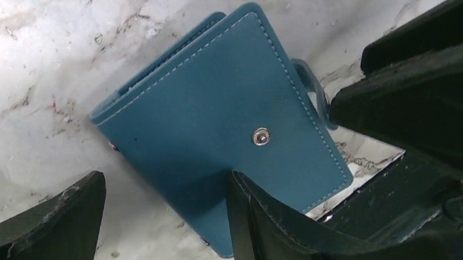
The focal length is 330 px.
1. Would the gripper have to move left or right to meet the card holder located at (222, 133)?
Right
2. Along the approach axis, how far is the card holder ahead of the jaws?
11 mm
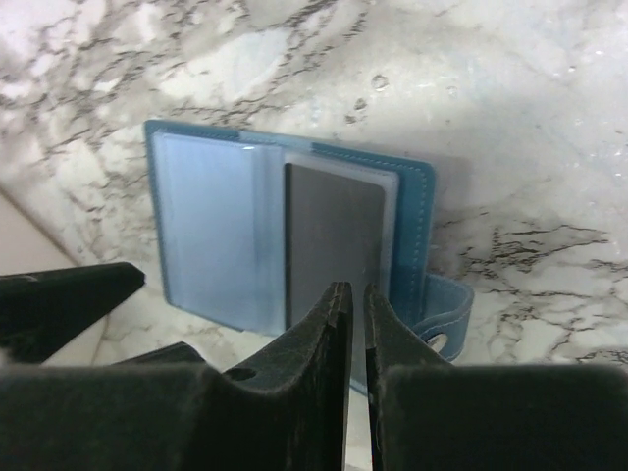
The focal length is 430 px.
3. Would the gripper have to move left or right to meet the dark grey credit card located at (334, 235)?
Left
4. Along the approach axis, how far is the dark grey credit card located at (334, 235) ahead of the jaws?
30 mm
